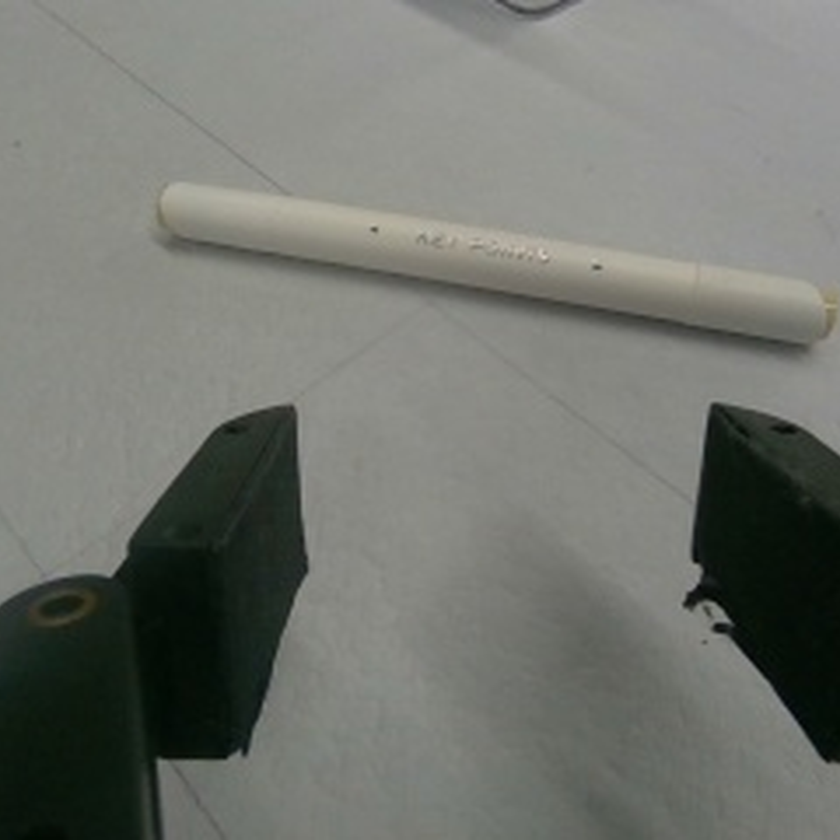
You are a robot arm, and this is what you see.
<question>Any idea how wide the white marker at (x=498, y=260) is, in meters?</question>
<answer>0.012 meters</answer>
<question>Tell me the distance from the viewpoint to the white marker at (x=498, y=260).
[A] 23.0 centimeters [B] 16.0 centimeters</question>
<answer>B</answer>
